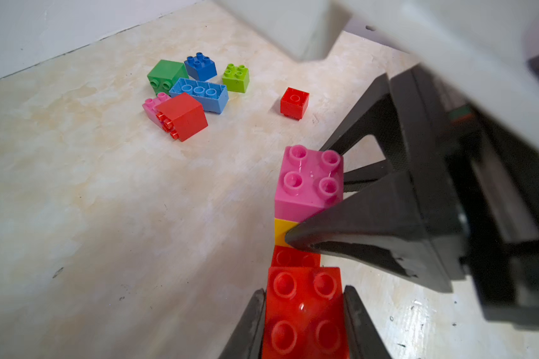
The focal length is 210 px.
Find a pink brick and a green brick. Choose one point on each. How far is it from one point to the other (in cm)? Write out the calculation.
Pink brick: pixel (309, 184), depth ~ 10.2 cm
Green brick: pixel (168, 72), depth ~ 27.9 cm
Offset in the image plane ~ 22.4 cm
Depth offset = 27.9 - 10.2 = 17.7 cm
Distance = sqrt(offset in the image plane**2 + depth offset**2) = sqrt(22.4**2 + 17.7**2) = 28.5 cm
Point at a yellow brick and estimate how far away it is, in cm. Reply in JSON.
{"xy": [284, 226], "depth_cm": 11.1}
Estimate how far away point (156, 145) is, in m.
0.25
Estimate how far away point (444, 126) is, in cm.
7.0
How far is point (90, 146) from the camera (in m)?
0.24
